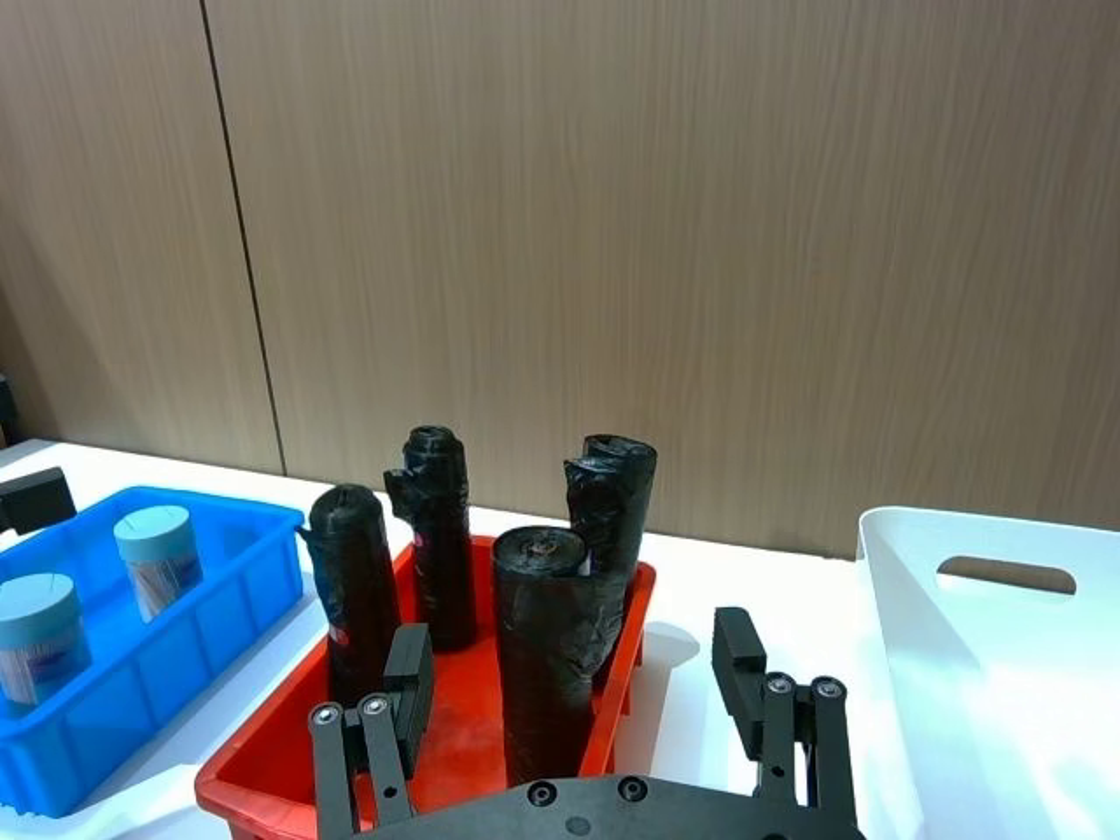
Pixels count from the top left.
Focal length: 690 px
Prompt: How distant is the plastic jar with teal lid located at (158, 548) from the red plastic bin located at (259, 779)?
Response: Looks like 8.8 inches.

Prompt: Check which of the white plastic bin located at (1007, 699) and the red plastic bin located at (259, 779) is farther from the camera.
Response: Farther: the white plastic bin

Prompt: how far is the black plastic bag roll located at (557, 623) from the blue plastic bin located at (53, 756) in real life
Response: It's about 11.2 inches.

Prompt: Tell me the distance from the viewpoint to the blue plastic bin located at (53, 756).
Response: Maybe 14.1 inches.

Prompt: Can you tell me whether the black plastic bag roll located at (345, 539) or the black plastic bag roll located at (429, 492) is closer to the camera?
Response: That's the black plastic bag roll located at (345, 539).

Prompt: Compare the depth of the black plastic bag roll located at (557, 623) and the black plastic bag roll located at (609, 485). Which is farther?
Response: The black plastic bag roll located at (609, 485) is more distant.

